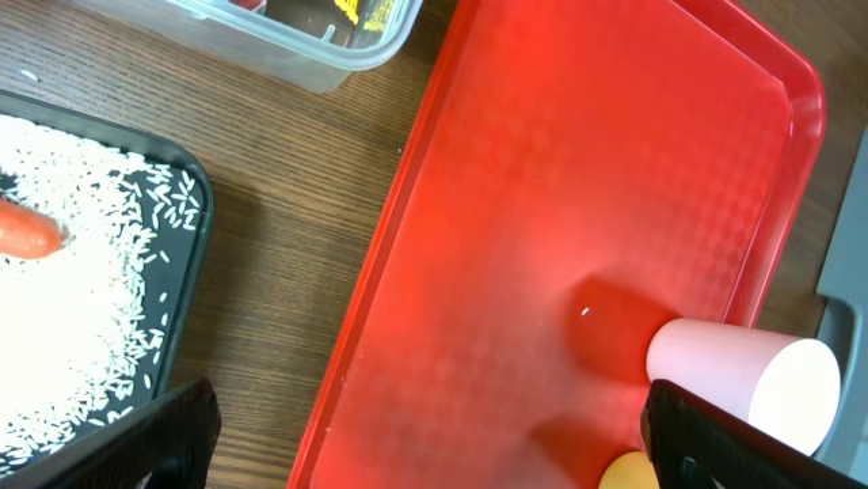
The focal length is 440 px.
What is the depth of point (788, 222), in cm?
33.1
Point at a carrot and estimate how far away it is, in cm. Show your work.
Position in the image: (31, 238)
Endpoints: (31, 211), (31, 258)
Apparent size = 258 - 211 = 47 px
Actual size ~ 2.0 cm
Distance from the camera = focal length * actual size / apparent size = 440 * 2.0 / 47 = 18.7 cm
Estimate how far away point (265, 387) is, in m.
0.234
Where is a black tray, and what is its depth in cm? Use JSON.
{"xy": [170, 277], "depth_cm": 20.9}
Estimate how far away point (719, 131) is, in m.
0.316
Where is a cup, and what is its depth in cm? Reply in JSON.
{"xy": [764, 374], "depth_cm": 23.4}
